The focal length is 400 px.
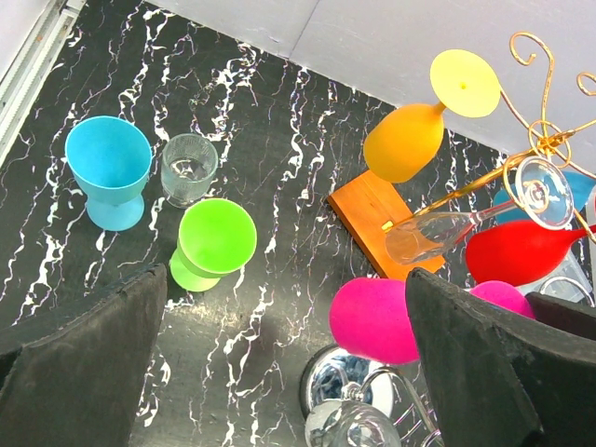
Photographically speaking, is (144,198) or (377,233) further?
(377,233)

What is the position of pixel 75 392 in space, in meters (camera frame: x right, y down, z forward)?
(-0.049, 0.037, 0.087)

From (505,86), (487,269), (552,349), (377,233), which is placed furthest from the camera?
(505,86)

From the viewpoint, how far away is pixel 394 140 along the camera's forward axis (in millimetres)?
480

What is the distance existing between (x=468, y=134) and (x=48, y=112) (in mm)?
779

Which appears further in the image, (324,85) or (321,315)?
(324,85)

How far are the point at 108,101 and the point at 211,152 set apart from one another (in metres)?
0.21

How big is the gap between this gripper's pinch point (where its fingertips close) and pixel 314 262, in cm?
49.8

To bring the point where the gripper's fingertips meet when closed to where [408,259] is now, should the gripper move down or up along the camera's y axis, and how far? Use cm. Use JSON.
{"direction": "down", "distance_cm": 2.7}

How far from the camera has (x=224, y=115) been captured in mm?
665

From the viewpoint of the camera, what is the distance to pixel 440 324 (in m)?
0.12

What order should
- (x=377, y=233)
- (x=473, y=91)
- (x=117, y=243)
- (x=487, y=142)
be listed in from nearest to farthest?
(x=473, y=91) < (x=117, y=243) < (x=377, y=233) < (x=487, y=142)

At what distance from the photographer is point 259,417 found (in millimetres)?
544

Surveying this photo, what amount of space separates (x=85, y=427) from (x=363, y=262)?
60.8cm

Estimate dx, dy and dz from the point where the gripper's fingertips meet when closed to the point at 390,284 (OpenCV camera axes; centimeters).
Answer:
(8.8, 3.5, 21.2)

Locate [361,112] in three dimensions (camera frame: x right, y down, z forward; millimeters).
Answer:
(122, -213, 776)

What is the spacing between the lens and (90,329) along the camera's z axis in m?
0.09

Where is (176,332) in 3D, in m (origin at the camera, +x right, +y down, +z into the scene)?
(-0.164, 0.148, 0.538)

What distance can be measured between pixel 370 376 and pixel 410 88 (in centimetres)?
52.6

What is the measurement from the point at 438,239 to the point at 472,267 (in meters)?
0.08

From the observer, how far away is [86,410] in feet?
0.30

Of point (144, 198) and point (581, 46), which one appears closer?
point (144, 198)

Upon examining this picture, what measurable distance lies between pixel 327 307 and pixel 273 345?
104 millimetres

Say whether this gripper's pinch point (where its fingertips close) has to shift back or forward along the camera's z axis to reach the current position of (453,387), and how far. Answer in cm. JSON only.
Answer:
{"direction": "back", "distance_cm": 4.2}

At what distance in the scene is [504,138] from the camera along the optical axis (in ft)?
2.83

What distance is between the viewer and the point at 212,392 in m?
0.53

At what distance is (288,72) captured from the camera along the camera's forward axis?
2.431 ft
